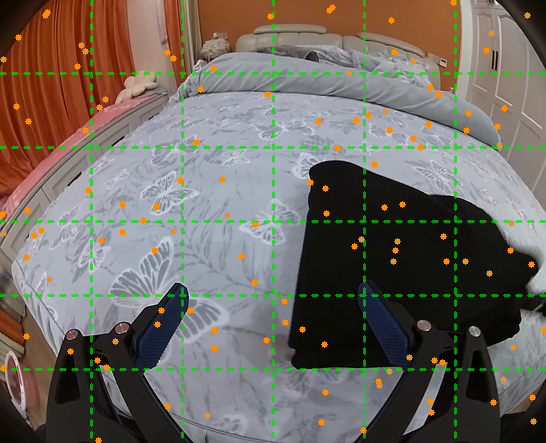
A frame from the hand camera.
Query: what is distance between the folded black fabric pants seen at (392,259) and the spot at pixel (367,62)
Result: About 137.6 cm, straight-line.
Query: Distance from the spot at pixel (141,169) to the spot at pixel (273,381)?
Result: My estimate is 45.6 cm.
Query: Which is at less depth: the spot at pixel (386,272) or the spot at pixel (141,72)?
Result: That's the spot at pixel (386,272).
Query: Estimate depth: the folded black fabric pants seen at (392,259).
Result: Depth: 15.7 cm.
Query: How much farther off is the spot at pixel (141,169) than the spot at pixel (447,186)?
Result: 7.0 cm more distance.
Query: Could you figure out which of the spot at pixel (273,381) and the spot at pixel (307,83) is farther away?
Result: The spot at pixel (307,83) is further.
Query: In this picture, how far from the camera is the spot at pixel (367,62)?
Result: I'd say 92.7 cm.
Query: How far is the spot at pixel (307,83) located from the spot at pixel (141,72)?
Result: 193.2 cm
